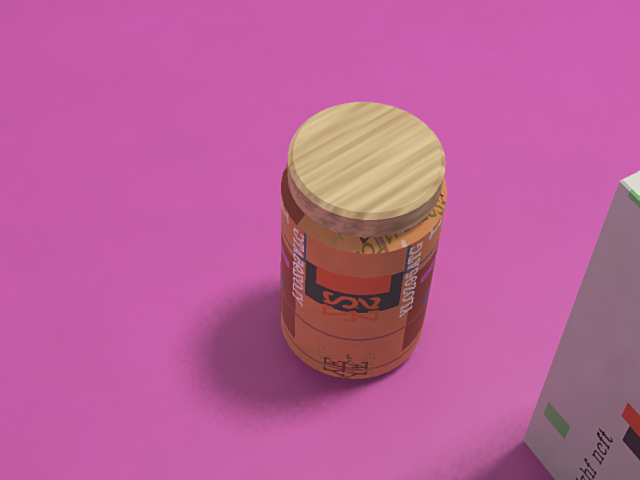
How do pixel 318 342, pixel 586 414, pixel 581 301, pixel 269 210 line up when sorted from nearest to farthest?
pixel 581 301 < pixel 586 414 < pixel 318 342 < pixel 269 210

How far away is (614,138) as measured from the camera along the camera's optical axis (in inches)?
24.43

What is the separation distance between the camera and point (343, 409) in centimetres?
51.1

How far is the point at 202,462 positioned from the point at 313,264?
10.9cm

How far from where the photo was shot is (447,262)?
564 mm

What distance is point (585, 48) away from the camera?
2.183ft

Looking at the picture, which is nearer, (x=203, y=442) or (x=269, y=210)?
(x=203, y=442)

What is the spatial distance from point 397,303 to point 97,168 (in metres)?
0.21

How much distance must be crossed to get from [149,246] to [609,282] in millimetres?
258

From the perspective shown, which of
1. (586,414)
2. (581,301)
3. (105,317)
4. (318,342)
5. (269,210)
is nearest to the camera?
(581,301)

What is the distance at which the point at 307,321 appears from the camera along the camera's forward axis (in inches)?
19.29

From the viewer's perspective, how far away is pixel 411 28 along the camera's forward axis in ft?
2.20

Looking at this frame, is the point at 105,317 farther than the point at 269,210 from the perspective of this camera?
No

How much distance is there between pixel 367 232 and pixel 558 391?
10.6 centimetres

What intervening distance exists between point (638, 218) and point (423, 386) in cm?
18.5

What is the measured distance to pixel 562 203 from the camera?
590 millimetres

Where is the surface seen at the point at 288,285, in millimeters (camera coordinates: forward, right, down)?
(487, -14, 20)

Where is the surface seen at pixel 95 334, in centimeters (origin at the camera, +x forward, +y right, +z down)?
(53.2, -10.8, 4.5)

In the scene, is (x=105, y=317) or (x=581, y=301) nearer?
(x=581, y=301)

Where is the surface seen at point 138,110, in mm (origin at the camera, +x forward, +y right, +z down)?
(623, -102, -73)

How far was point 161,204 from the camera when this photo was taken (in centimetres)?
58.2

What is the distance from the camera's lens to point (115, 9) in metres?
0.68
